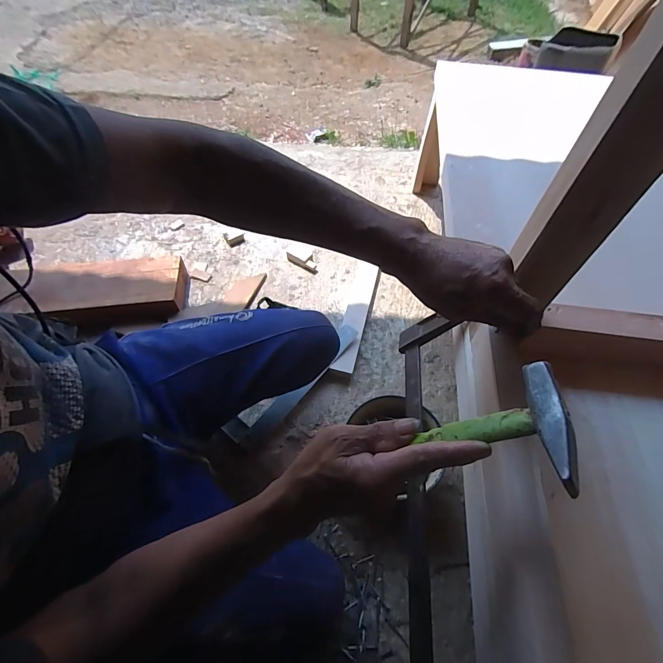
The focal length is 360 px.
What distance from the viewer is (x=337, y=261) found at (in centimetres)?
102.0

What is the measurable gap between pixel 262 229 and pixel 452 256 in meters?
0.182

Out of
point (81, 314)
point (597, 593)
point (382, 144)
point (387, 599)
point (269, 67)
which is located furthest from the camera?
point (269, 67)

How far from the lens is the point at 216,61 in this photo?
2.145 m

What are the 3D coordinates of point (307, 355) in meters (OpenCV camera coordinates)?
(-0.041, 0.040, 0.609)

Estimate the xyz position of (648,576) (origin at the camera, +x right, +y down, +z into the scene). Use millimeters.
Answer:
(277, 215, 314)

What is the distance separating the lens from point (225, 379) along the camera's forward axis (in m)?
0.539

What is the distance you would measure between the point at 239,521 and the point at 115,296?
737mm

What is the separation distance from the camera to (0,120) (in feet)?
0.649

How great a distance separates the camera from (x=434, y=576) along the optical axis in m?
0.614

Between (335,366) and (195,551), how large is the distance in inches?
20.20

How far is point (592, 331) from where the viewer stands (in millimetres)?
398

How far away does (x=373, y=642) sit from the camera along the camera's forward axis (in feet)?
1.851

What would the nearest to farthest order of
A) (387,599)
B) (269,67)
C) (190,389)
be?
(190,389) < (387,599) < (269,67)

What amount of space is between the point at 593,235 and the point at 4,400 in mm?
462

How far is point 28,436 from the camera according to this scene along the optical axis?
10.44 inches

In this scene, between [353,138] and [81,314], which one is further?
[353,138]

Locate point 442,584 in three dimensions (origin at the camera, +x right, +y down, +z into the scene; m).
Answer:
(0.188, 0.429, 0.607)

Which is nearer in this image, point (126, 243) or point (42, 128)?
point (42, 128)

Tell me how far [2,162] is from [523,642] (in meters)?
0.468

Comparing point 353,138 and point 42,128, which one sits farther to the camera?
point 353,138

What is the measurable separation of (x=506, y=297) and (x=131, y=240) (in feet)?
3.505

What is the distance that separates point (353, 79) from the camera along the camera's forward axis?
204.3cm
